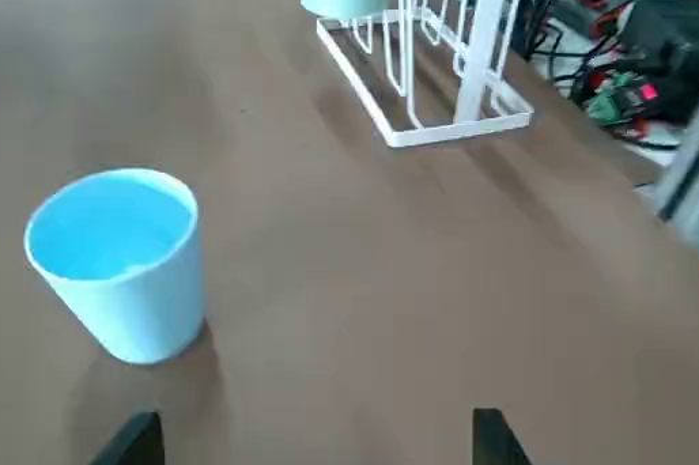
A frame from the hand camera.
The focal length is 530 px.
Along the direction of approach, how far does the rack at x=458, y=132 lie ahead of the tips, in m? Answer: 0.297m or so.
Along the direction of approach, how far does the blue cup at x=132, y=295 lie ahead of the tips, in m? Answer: 0.086m or so.
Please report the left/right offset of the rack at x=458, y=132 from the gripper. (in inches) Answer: Roughly 3.8in to the right.
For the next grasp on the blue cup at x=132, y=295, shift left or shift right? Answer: From what I can see, left.
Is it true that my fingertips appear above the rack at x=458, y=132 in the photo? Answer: No.
